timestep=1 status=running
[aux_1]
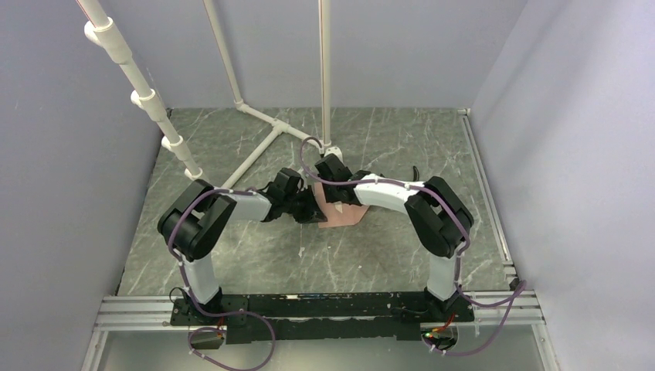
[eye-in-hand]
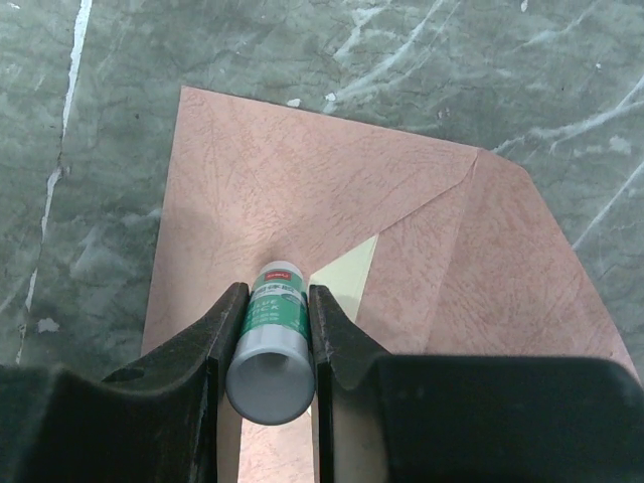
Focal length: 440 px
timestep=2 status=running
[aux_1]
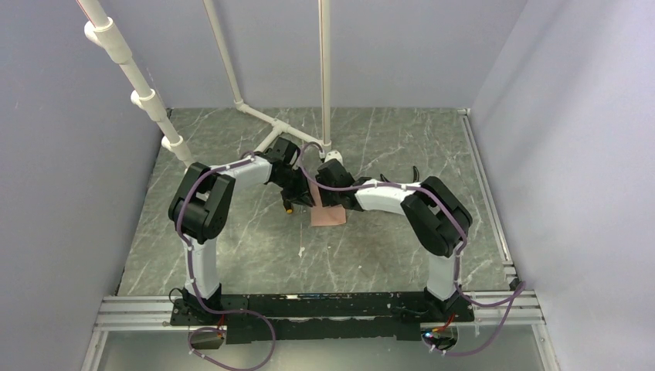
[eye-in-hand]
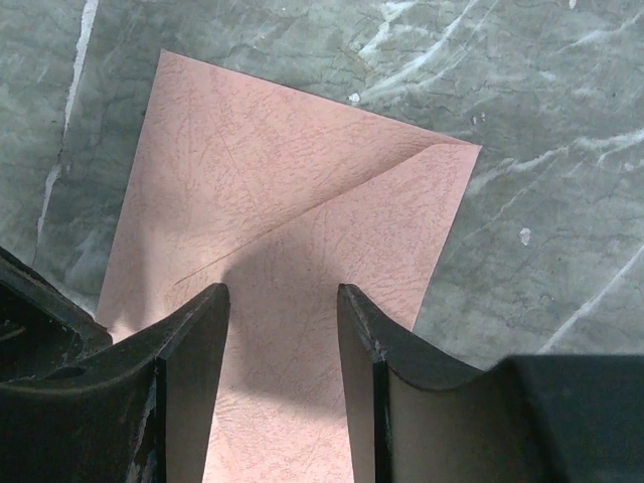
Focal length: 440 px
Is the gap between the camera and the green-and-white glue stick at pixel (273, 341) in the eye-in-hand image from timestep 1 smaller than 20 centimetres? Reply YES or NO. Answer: YES
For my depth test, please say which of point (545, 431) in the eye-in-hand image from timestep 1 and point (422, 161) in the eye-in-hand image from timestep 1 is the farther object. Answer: Point (422, 161) in the eye-in-hand image from timestep 1
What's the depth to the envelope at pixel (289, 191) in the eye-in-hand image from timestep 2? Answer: Approx. 14.9 centimetres
